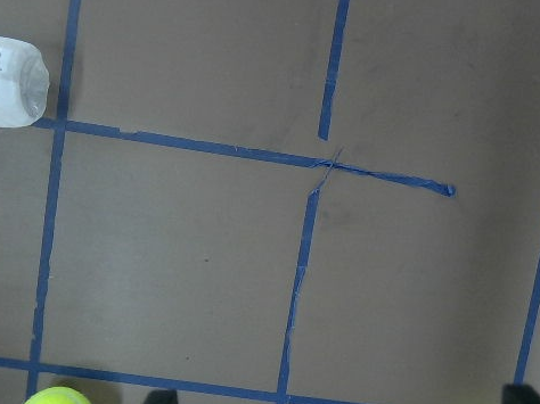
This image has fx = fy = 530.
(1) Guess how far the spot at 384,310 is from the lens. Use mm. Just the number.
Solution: 517
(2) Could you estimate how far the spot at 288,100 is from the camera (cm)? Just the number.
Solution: 49.7
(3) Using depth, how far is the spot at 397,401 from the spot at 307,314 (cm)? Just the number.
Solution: 12.9
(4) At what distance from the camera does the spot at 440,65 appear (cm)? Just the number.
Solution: 49.3
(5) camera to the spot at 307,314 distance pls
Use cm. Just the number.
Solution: 51.8
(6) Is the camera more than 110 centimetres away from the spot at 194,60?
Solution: No
